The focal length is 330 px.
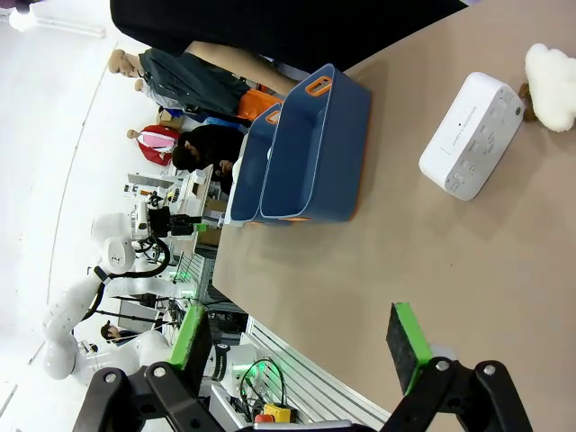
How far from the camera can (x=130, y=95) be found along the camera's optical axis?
4173 mm

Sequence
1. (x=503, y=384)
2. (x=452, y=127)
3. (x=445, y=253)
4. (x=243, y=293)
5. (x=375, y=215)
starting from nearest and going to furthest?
1. (x=503, y=384)
2. (x=452, y=127)
3. (x=445, y=253)
4. (x=375, y=215)
5. (x=243, y=293)

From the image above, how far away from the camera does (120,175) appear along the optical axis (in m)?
4.331

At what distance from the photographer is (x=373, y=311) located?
44.4 cm

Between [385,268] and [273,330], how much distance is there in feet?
1.131

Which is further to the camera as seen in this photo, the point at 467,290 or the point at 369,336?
the point at 369,336

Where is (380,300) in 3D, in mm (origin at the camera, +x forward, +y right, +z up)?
(440, 129, -110)

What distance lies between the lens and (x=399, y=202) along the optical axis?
1.473 ft

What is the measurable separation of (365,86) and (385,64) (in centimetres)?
6.1

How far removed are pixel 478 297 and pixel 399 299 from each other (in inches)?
4.72

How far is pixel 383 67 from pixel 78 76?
15.574ft

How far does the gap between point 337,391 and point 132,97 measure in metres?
4.820

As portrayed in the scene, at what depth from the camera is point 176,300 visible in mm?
2098

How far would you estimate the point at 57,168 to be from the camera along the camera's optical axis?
3.729m

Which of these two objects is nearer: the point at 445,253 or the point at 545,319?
the point at 545,319

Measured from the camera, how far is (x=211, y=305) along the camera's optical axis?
210.2 centimetres

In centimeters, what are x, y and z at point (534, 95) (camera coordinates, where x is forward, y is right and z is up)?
(24.4, 24.7, 12.7)

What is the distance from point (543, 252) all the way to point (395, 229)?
0.720 feet

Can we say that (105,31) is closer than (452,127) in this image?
No

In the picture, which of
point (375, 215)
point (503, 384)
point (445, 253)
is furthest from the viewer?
point (375, 215)

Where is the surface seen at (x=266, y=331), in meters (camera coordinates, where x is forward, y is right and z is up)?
(1.038, -0.072, -0.361)

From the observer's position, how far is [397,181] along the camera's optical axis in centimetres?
46.1

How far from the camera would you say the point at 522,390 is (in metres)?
0.228
